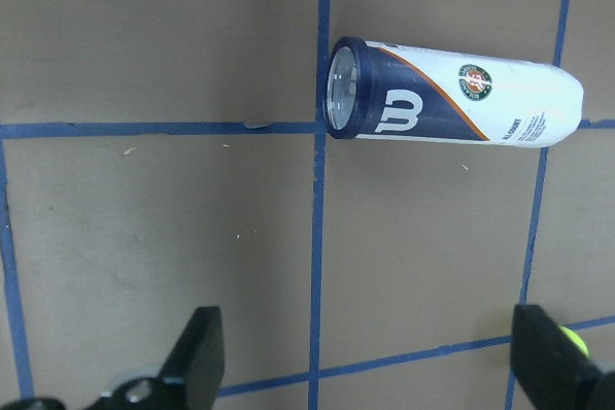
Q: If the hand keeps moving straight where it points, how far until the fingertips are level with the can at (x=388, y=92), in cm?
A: 20
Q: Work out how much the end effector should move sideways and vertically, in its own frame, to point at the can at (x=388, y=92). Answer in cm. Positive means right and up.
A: [2, 7]
